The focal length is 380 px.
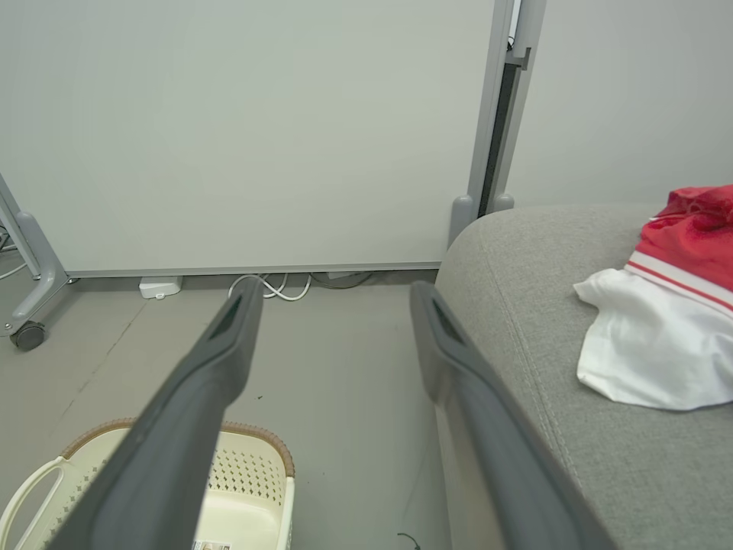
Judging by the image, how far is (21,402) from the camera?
63.7 centimetres

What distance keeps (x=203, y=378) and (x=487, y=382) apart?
0.06 meters

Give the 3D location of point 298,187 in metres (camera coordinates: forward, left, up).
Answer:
(0.736, 0.136, 0.175)

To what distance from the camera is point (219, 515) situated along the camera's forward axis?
0.49 m

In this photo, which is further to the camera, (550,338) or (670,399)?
(550,338)

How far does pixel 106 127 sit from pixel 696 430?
34.77 inches

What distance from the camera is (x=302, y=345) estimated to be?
2.493 ft

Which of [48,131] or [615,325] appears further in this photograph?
[48,131]

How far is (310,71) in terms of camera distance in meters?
0.61

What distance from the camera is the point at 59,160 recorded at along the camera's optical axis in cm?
68.3

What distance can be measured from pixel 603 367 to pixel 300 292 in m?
0.70

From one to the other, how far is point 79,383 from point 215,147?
53.0cm

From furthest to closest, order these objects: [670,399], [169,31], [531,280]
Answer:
[169,31], [531,280], [670,399]

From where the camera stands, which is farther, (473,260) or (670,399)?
(473,260)

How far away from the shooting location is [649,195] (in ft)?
2.50

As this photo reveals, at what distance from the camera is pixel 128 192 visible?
72.9 cm

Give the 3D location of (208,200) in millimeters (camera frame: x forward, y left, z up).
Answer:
(746, 327, 154)

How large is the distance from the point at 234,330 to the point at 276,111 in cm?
65.3

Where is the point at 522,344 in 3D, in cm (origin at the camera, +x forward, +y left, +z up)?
(31.4, -12.7, -5.7)

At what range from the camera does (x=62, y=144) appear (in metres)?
0.66

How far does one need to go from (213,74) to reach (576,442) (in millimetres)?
699

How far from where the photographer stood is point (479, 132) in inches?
26.99

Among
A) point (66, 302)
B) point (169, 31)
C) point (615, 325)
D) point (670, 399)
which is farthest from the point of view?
point (66, 302)
